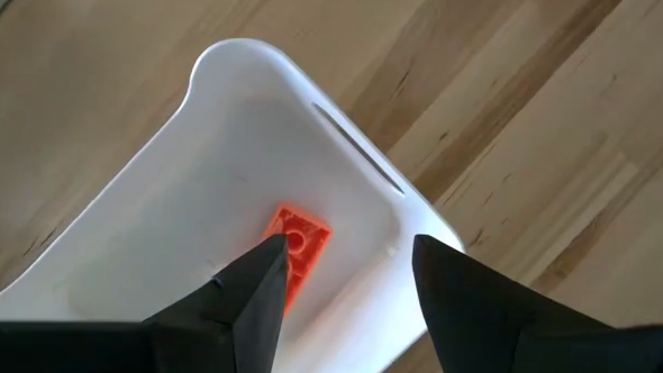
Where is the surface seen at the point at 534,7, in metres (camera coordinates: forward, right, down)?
(0.217, 0.120, -0.106)

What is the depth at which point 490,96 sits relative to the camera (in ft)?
0.728

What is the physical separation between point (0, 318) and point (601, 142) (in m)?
0.382

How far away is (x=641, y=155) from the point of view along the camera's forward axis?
237 millimetres

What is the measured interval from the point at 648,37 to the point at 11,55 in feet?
1.217

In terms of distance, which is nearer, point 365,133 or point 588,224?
point 365,133

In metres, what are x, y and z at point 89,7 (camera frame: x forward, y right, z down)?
(0.193, -0.131, -0.097)

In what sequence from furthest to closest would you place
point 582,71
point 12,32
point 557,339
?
point 582,71
point 12,32
point 557,339

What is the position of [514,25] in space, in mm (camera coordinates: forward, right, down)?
(218, 108, -96)

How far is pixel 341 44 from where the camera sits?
0.686ft

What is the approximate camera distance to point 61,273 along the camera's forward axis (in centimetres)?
21.1

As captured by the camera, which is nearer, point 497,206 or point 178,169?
point 178,169

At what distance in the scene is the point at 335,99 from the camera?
0.213 m

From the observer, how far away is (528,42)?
22.0 cm

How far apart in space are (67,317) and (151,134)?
0.124 metres

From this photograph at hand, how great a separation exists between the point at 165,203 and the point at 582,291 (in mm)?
276

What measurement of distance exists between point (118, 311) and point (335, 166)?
0.523ft

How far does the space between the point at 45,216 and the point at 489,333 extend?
23.9 centimetres

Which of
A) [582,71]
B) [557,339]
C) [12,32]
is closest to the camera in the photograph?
[557,339]

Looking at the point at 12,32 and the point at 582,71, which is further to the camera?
the point at 582,71

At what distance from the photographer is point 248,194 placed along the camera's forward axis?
8.48 inches

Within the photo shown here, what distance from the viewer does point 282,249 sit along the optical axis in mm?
92

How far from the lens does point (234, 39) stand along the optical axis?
200 millimetres
